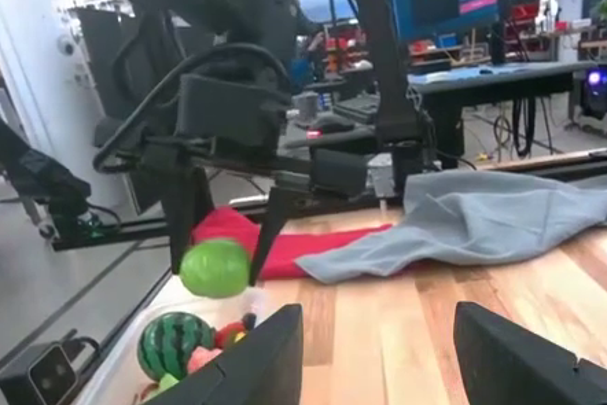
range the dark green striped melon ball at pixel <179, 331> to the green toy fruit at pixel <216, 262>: 9cm
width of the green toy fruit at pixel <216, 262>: 5cm
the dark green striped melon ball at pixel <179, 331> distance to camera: 36cm
